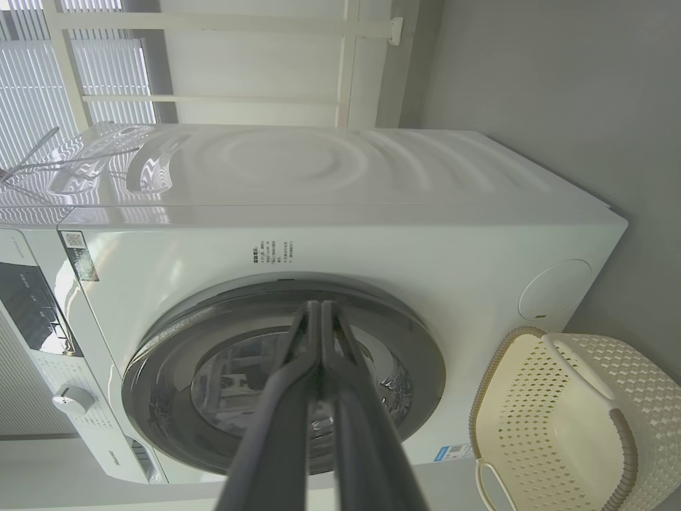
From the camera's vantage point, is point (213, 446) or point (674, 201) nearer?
point (674, 201)

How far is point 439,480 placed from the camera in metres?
1.033

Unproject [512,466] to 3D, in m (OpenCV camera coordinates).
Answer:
(0.291, 0.358, 0.583)

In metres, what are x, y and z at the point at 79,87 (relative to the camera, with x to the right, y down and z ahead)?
(-0.853, -0.552, 1.089)

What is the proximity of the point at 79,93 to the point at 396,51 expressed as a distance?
104.0 cm

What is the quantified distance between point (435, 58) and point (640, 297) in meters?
0.873

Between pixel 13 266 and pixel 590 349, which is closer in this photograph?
pixel 13 266

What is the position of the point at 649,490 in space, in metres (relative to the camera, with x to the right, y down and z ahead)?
(0.330, 0.249, 0.363)

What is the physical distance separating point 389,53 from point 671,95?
945mm

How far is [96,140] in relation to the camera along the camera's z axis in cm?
59.3

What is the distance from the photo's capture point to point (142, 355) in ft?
1.342

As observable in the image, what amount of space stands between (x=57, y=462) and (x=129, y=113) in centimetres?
201.3

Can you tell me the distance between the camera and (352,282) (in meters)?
0.440

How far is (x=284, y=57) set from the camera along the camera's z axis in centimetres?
120.4

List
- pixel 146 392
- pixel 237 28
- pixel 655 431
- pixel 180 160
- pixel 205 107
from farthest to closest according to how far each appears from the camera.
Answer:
pixel 205 107 → pixel 237 28 → pixel 180 160 → pixel 146 392 → pixel 655 431

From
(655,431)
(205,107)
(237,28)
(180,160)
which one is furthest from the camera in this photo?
(205,107)

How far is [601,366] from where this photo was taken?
425 millimetres

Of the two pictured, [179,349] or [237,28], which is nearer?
[179,349]

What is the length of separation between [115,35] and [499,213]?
1.315m

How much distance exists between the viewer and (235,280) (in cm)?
41.8

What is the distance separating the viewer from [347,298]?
0.415 m

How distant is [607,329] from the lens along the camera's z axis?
1.735 feet

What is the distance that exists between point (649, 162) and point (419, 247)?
326 millimetres
